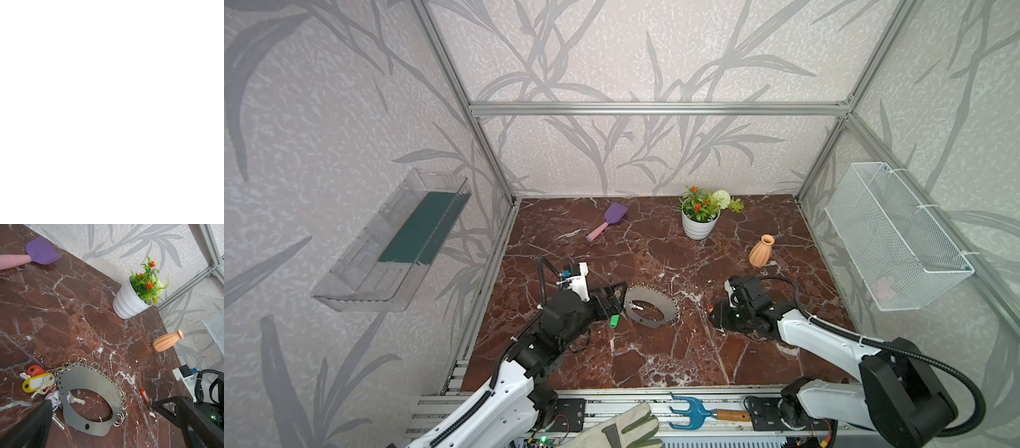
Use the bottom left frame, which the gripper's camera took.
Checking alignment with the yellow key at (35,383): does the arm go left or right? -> left
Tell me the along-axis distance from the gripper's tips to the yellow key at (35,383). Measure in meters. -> around 0.097 meters
